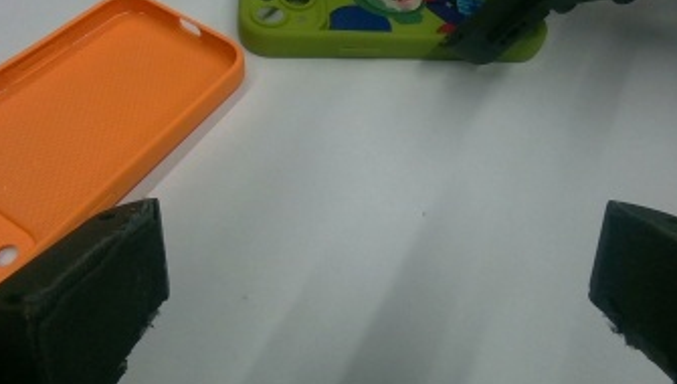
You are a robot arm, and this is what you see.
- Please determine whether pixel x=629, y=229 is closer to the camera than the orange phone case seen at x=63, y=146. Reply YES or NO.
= YES
